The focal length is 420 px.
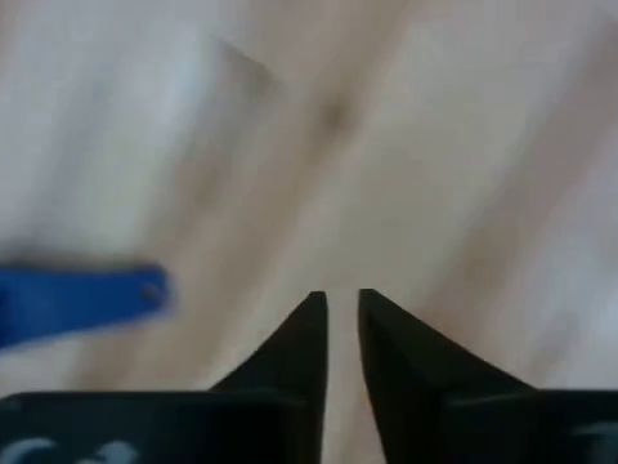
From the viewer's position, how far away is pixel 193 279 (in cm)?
23.8

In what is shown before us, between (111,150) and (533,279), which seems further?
(533,279)

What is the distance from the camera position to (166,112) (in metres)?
0.218

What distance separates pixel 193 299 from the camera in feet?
0.791

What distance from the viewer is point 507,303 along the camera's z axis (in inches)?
10.06

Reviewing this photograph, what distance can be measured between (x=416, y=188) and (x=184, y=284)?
143 millimetres

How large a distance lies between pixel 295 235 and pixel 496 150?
0.401 feet

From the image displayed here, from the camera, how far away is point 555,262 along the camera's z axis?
252 mm

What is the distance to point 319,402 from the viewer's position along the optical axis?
7.3 cm

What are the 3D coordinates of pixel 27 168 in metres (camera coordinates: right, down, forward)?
(-0.150, -0.034, 0.219)

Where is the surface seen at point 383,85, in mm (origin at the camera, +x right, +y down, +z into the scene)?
(39, -78, 223)

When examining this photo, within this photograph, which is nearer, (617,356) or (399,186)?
(399,186)

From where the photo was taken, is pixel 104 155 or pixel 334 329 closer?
pixel 104 155

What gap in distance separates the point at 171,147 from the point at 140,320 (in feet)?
0.333

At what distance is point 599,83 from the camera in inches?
9.08

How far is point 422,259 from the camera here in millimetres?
245

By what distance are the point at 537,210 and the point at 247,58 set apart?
0.604ft

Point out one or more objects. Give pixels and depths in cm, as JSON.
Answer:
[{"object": "dark blue cup", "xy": [28, 307], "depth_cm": 21.2}]
